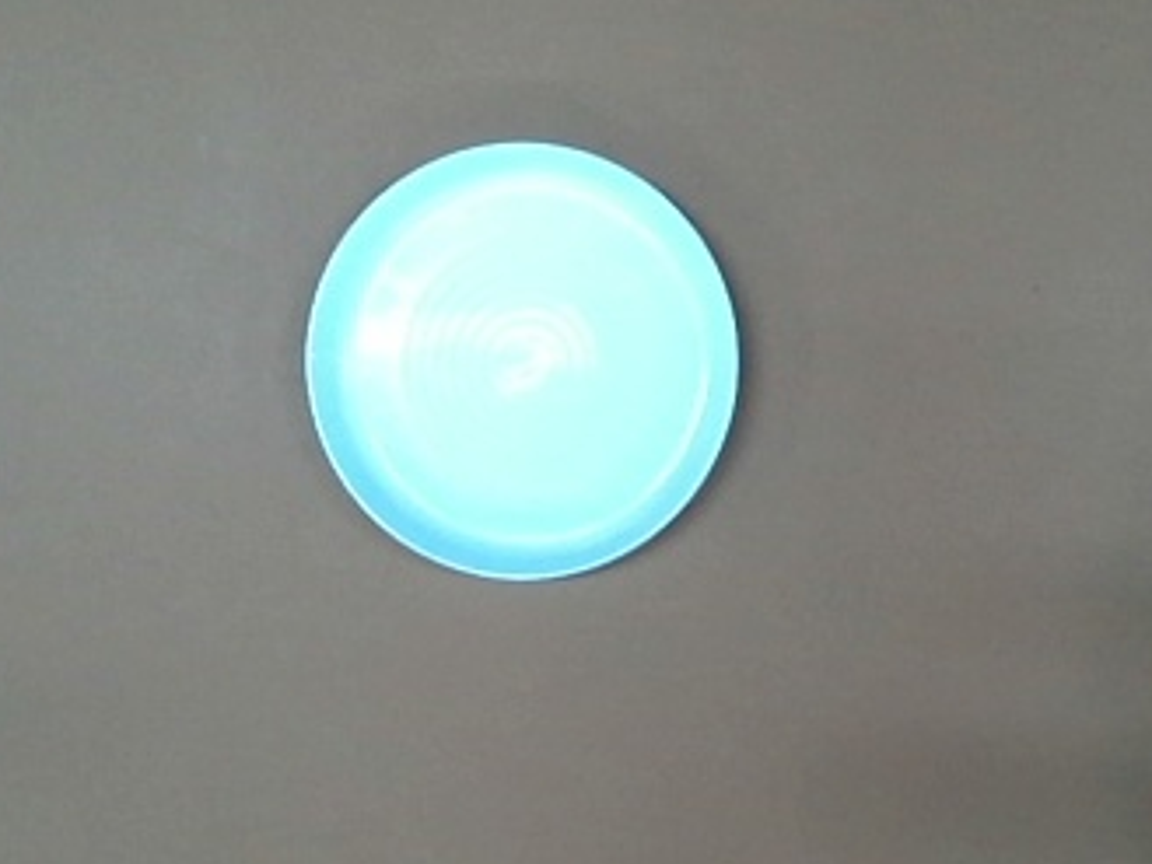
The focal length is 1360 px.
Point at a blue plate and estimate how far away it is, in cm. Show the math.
Position in the image: (519, 334)
Endpoints: (369, 208), (673, 512)
Span in pixels = sqrt((673 - 369)^2 + (512 - 208)^2) = 430 px
Real span: about 18.3 cm
Depth = focal length * real span / span in pixels = 1360 * 18.3 / 430 = 57.9 cm
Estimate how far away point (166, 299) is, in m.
0.599
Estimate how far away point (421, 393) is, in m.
0.591
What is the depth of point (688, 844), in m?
0.610
